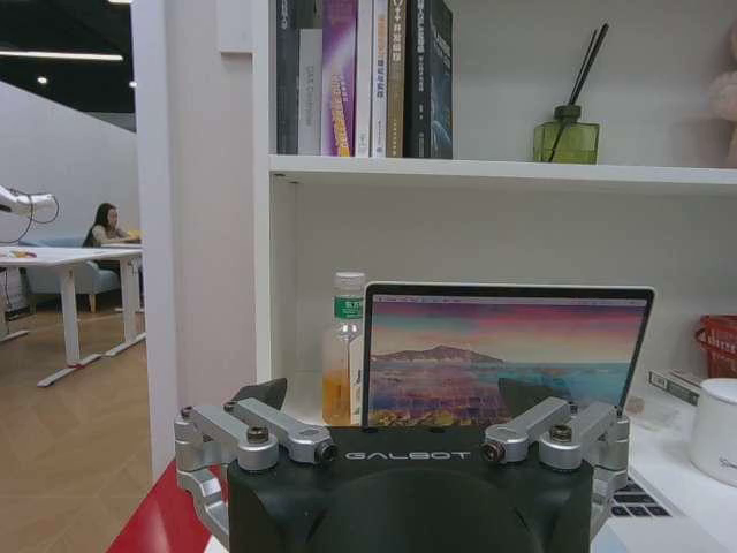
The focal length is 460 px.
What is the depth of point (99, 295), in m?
4.871
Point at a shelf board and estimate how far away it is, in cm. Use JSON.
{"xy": [305, 169], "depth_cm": 52.2}
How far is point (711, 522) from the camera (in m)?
0.421
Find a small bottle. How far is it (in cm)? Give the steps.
Location: (564, 141)
Endpoints: (535, 132), (598, 135)
Apparent span = √((598 - 535)² + (135 - 132)²) = 63 px
True span ≈ 9.7 cm
Depth = focal length · true span / apparent span = 460 · 9.7 / 63 = 70.8 cm
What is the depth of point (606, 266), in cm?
79.1
